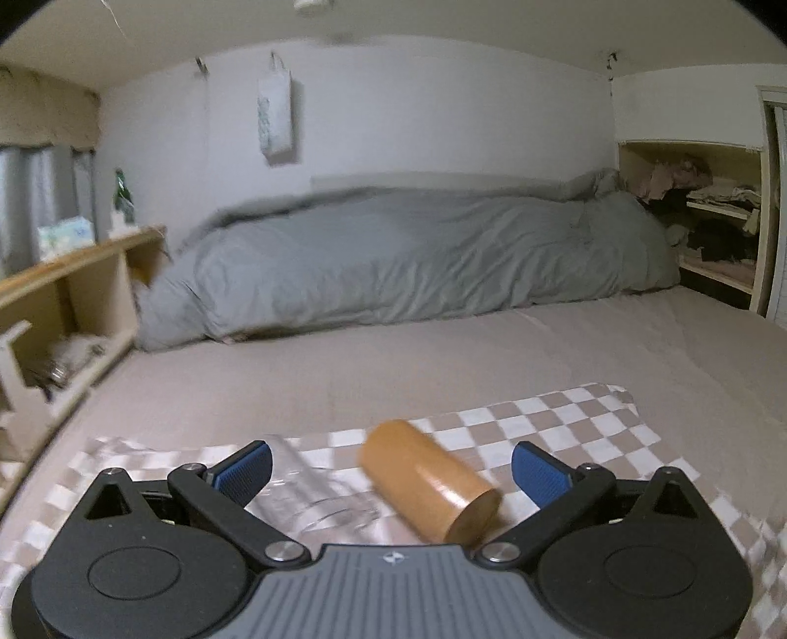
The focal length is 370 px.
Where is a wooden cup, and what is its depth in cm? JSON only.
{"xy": [428, 484], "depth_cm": 27.7}
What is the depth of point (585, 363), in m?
0.71
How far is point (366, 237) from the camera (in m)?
1.02
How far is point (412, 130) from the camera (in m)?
1.17
